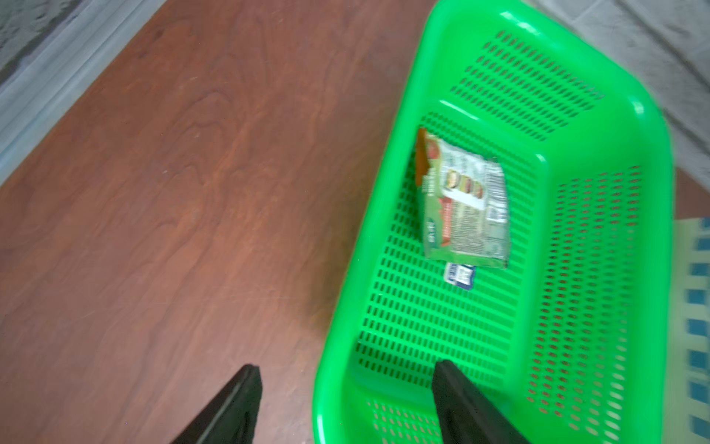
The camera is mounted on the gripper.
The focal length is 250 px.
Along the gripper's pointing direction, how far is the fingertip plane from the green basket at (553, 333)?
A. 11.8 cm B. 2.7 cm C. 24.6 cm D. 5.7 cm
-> A
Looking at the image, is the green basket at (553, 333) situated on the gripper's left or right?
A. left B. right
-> B
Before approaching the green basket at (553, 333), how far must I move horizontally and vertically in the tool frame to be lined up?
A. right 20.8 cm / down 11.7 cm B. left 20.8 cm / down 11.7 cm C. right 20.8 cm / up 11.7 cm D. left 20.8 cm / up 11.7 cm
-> A
